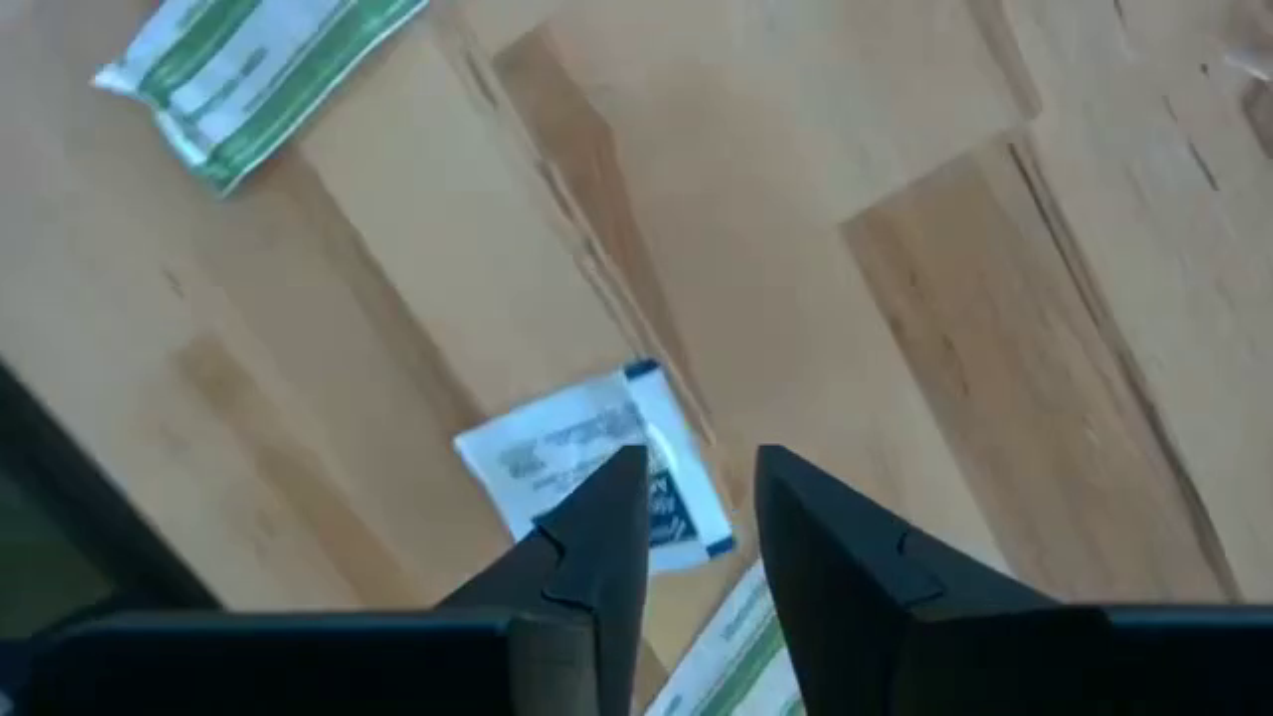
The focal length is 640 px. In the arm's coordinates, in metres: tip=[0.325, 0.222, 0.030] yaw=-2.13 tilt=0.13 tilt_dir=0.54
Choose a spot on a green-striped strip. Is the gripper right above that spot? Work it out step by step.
Green-striped strip: at (271, 118)
Where the gripper would land: (716, 384)
Gap right in the picture ≈ -0.098 m
Gap up in the picture ≈ 0.058 m
Picture right, in the arm's axes = (cos(yaw), sin(yaw)) = (cos(-2.13), sin(-2.13)) = (-0.531, -0.848)
Picture up, in the arm's axes = (-sin(yaw), cos(yaw)) = (0.848, -0.531)
Move = gap right × picture right + gap up × picture up = -0.098 × (-0.531, -0.848) + 0.058 × (0.848, -0.531) = (0.101, 0.052) m
Target = tip + move = (0.325, 0.222) + (0.101, 0.052) = (0.426, 0.274) m
Length of the move = √(0.101² + 0.052²) = 0.114 m
Lined up (within 0.02 m)? 0.114 ≥ 0.02, so no
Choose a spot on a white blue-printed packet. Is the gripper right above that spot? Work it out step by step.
White blue-printed packet: at (532, 454)
Where the gripper would land: (716, 384)
Gap right in the picture ≈ -0.045 m
Gap up in the picture ≈ -0.020 m
Picture right, in the arm's axes = (cos(yaw), sin(yaw)) = (cos(-2.13), sin(-2.13)) = (-0.531, -0.848)
Picture up, in the arm's axes = (-sin(yaw), cos(yaw)) = (0.848, -0.531)
Move = gap right × picture right + gap up × picture up = -0.045 × (-0.531, -0.848) + (-0.020) × (0.848, -0.531) = (0.007, 0.049) m
Target = tip + move = (0.325, 0.222) + (0.007, 0.049) = (0.332, 0.271) m
Length of the move = √(0.007² + 0.049²) = 0.049 m
Lined up (within 0.02 m)? 0.049 ≥ 0.02, so no
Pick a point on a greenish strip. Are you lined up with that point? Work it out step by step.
Greenish strip: at (201, 48)
Where the gripper would land: (716, 384)
Gap right in the picture ≈ -0.110 m
Gap up in the picture ≈ 0.072 m
Picture right, in the arm's axes = (cos(yaw), sin(yaw)) = (cos(-2.13), sin(-2.13)) = (-0.531, -0.848)
Picture up, in the arm's axes = (-sin(yaw), cos(yaw)) = (0.848, -0.531)
Move = gap right × picture right + gap up × picture up = -0.110 × (-0.531, -0.848) + 0.072 × (0.848, -0.531) = (0.119, 0.055) m
Target = tip + move = (0.325, 0.222) + (0.119, 0.055) = (0.444, 0.277) m
Length of the move = √(0.119² + 0.055²) = 0.131 m
Lined up (within 0.02 m)? 0.131 ≥ 0.02, so no
